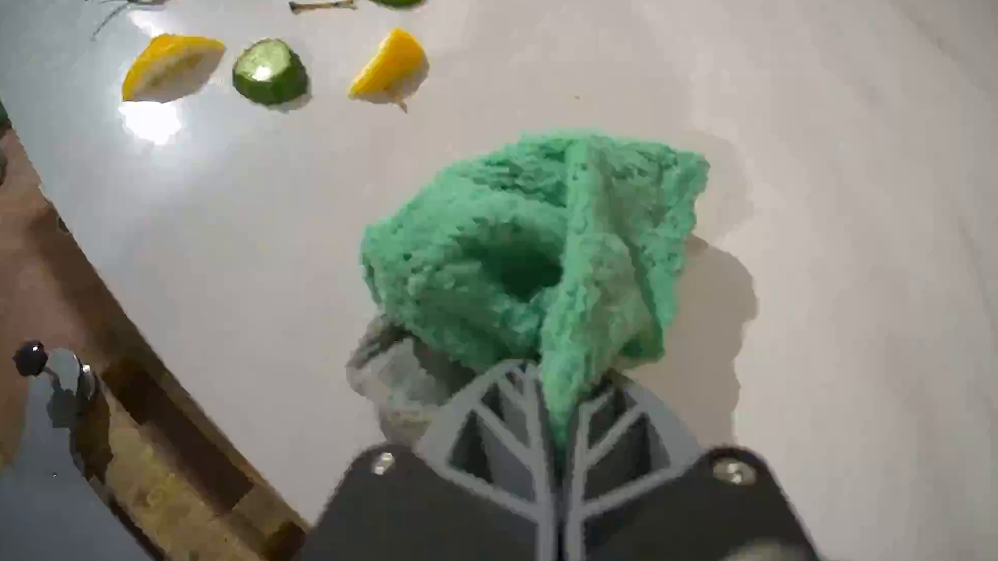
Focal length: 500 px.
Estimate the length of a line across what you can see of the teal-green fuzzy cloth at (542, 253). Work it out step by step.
Real span ≈ 6.6 cm
Edge pixels: (461, 363), (627, 140)
Apparent span = sqrt((627 - 461)^2 + (363 - 140)^2) = 278 px
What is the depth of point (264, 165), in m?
0.157
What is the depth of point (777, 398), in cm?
15.4
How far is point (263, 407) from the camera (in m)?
0.118
